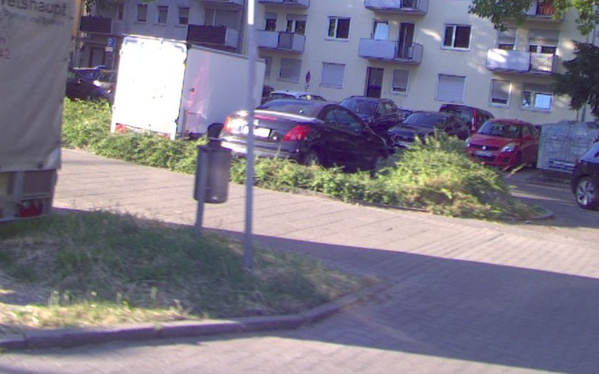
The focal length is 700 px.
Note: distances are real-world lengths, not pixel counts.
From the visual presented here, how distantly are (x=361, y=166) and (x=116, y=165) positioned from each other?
4447 mm

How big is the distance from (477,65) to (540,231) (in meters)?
30.0

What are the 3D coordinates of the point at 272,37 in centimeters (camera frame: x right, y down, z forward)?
(-166, -892, 4309)

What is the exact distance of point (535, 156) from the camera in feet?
74.8

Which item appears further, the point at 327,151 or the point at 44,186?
the point at 327,151

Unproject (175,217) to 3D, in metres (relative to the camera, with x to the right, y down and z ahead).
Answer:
(-1.35, 0.31, 7.71)

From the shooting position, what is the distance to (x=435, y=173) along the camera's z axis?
11.1 metres

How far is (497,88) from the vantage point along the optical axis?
1488 inches

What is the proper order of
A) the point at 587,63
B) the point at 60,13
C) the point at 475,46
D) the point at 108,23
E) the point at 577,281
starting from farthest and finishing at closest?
1. the point at 108,23
2. the point at 475,46
3. the point at 587,63
4. the point at 577,281
5. the point at 60,13

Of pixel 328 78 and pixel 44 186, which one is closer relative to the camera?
pixel 44 186

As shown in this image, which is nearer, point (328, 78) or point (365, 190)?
point (365, 190)

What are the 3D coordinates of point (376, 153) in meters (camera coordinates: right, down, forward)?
(1.47, -0.63, 13.45)

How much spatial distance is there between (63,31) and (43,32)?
0.19 metres

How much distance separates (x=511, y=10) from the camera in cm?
2576

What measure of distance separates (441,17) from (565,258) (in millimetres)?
32857

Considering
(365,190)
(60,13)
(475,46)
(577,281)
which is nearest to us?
(60,13)

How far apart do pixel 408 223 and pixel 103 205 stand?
149 inches

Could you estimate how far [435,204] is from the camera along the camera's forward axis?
10.1m

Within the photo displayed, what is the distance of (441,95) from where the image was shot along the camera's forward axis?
39.4 metres

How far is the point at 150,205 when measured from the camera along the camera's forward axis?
27.2ft

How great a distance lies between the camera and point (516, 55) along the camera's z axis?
118 ft

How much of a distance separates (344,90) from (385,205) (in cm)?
3294

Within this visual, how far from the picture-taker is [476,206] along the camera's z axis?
1023 cm
